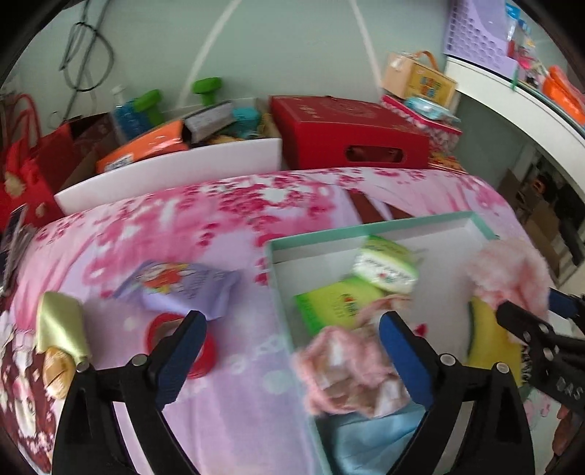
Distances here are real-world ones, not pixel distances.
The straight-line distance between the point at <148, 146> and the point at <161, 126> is 4 cm.
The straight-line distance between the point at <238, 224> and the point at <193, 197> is 8 cm.
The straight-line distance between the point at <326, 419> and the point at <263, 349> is 7 cm.
